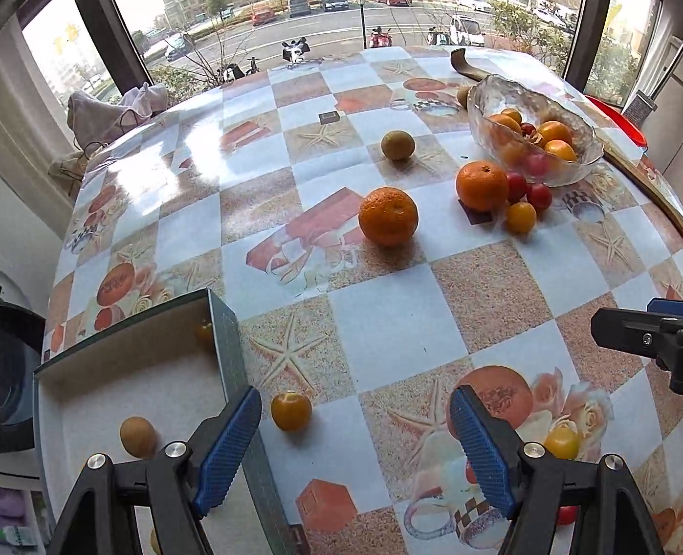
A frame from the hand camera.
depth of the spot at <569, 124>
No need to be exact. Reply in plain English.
The spot at <569, 124> sits about 20 cm away.
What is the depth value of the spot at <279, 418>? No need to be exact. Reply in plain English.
Approximately 13 cm.
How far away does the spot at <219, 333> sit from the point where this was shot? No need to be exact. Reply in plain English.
The spot at <219, 333> sits about 14 cm away.
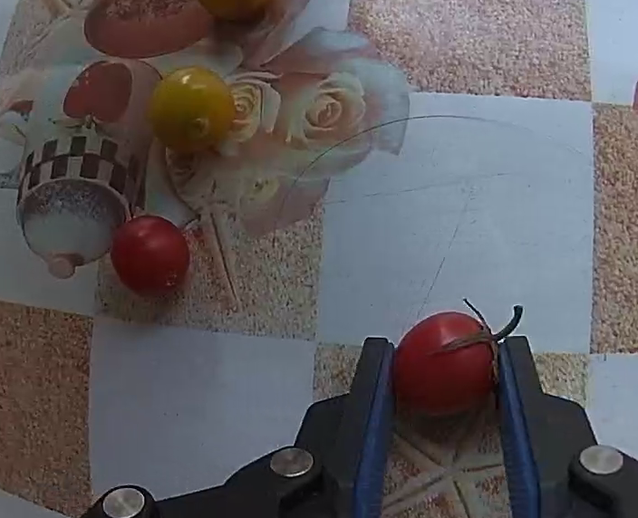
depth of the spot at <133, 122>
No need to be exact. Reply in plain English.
The spot at <133, 122> sits about 15 cm away.
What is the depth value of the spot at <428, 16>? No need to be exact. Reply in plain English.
Approximately 14 cm.
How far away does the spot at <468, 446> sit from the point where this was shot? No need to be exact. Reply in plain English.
The spot at <468, 446> sits about 12 cm away.
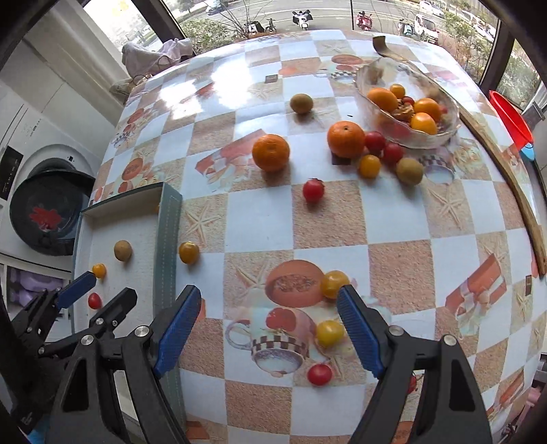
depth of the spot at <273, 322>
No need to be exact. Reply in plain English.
The spot at <273, 322> sits about 17 cm away.
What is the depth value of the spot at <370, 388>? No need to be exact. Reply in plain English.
Approximately 13 cm.
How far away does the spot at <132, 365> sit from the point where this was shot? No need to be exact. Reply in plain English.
The spot at <132, 365> sits about 5 cm away.
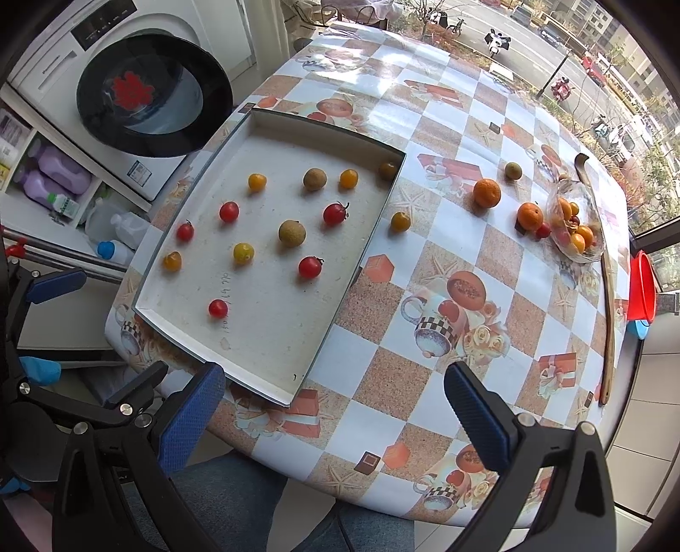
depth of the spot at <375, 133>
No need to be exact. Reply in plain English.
The spot at <375, 133> sits about 30 cm away.
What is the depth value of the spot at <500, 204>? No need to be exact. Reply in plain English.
Approximately 28 cm.
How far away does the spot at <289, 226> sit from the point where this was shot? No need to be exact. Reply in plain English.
The spot at <289, 226> sits about 25 cm away.
